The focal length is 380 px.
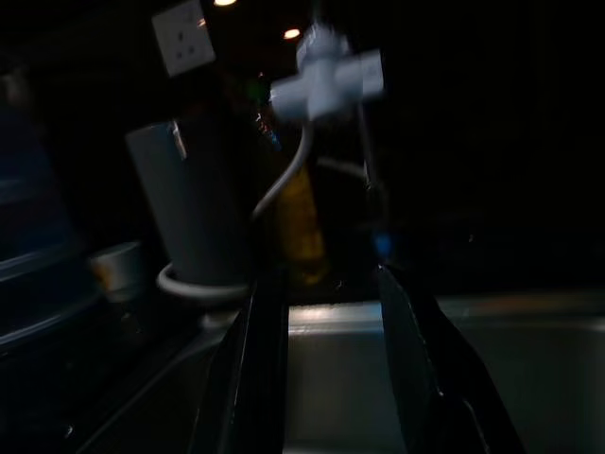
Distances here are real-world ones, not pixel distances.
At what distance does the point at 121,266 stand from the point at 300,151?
37.7 centimetres

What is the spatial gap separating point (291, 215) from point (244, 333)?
0.424 meters

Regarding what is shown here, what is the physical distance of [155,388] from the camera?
412 mm

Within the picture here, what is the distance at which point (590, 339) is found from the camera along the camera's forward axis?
0.329 metres

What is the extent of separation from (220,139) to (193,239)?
0.131 metres

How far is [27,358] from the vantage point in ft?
1.512

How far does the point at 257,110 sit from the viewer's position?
48.0cm

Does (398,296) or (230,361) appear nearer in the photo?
(230,361)

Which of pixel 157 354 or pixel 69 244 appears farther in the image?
pixel 69 244

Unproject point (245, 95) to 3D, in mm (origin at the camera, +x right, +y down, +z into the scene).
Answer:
(-74, -165, 499)

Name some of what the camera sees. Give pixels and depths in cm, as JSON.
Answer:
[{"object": "grey cylinder", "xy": [194, 202], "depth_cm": 46.5}, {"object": "wall socket", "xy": [182, 37], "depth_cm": 51.8}]

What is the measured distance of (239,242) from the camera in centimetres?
50.1

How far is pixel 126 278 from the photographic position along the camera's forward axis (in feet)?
1.948

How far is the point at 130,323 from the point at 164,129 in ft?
0.855

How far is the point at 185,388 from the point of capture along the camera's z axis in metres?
0.441

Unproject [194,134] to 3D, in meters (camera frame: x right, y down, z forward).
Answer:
(-0.128, -0.103, 0.455)

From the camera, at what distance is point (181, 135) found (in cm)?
44.8
